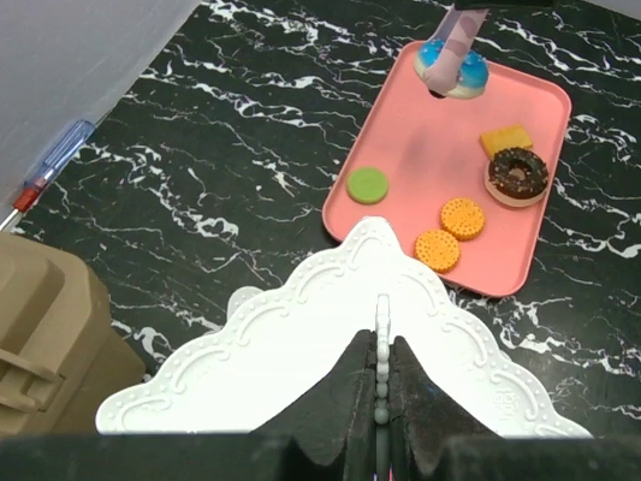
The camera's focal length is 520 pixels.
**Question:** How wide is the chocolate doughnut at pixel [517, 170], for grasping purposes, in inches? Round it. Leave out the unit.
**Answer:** 3

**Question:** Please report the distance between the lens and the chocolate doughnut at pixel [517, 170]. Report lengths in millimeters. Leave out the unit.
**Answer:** 570

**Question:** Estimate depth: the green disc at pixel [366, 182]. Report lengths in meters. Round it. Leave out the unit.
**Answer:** 0.56

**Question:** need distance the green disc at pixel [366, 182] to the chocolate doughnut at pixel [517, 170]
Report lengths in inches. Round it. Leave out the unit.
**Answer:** 7

